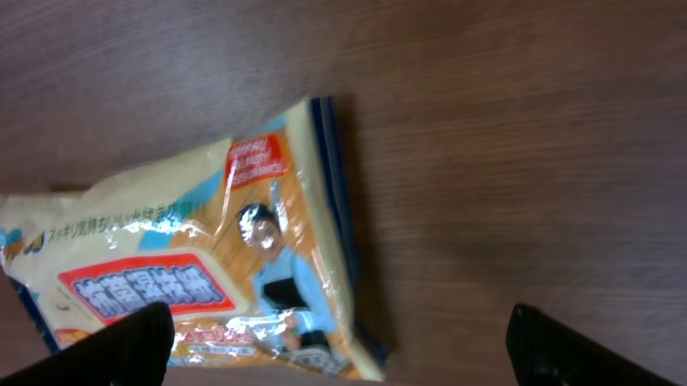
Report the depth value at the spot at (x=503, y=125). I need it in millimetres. around 129 millimetres
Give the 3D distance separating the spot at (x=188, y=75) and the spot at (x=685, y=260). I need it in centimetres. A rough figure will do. around 21 centimetres
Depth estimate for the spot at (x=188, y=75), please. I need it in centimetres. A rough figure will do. around 16 centimetres
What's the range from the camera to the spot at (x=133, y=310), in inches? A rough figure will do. around 7 inches
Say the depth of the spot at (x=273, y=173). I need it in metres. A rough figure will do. around 0.14 metres
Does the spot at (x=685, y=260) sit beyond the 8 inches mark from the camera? no
